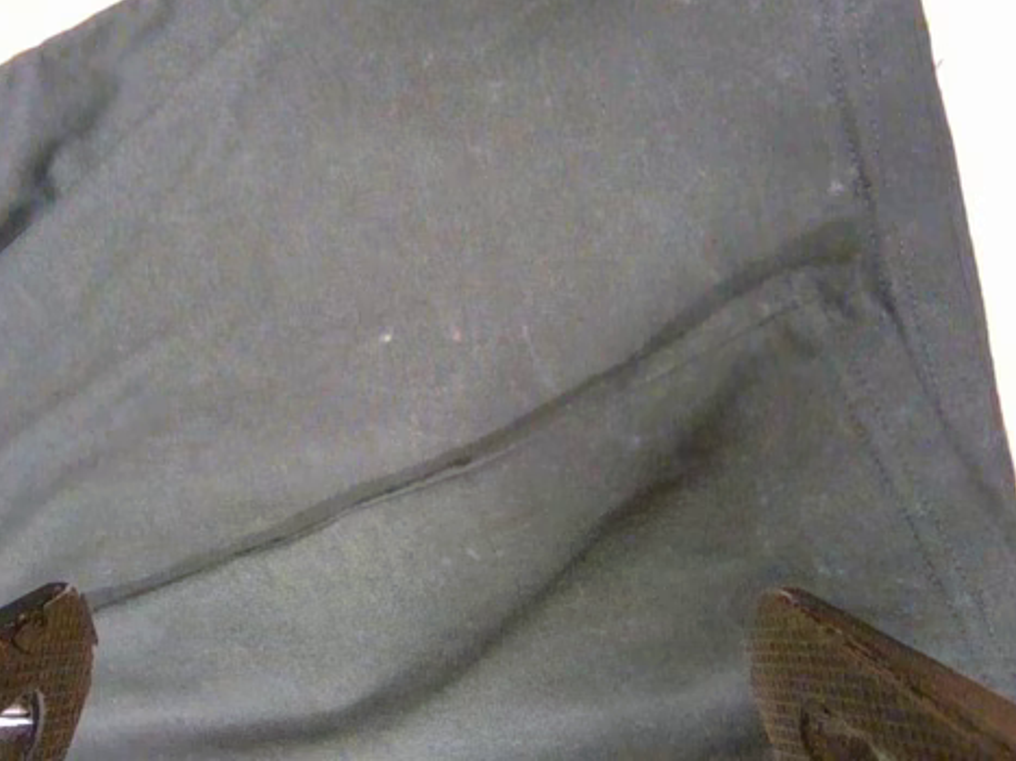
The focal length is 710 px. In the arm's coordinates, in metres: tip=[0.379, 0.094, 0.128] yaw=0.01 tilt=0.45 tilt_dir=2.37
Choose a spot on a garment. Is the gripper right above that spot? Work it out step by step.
Garment: pixel (386, 322)
Spot straight below the gripper: (563, 431)
Offset right in the image ≈ -0.061 m
Offset up in the image ≈ 0.033 m
Image right, in the arm's axes = (cos(yaw), sin(yaw)) = (cos(0.01), sin(0.01)) = (1.000, 0.010)
Image up, in the arm's axes = (-sin(yaw), cos(yaw)) = (-0.010, 1.000)
Move = offset right × image right + offset up × image up = -0.061 × (1.000, 0.010) + 0.033 × (-0.010, 1.000) = (-0.061, 0.032) m
Target = tip + move = (0.379, 0.094) + (-0.061, 0.032) = (0.318, 0.126) m
Distance to move = √((-0.061)² + 0.032²) = 0.069 m
Lined up (within 0.02 m)? 0.069 ≥ 0.02, so no
